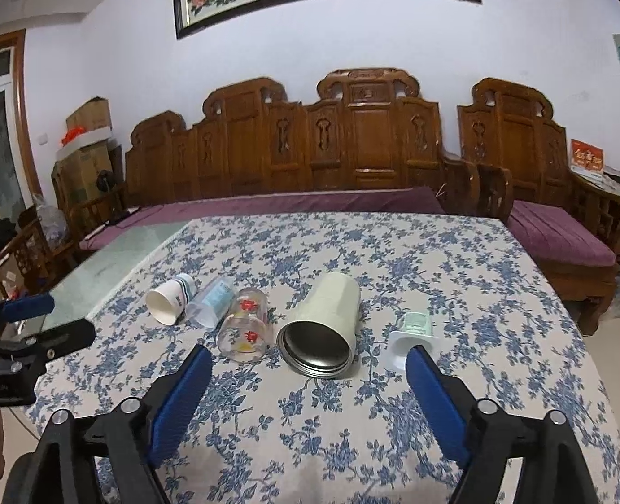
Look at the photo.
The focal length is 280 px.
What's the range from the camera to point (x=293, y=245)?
0.637 m.
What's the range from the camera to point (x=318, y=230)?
0.702 m.
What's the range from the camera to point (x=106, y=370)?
0.335 m.
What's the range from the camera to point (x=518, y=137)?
1.049 m.
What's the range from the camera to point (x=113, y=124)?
1.658 m.
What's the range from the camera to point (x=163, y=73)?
1.403 m.
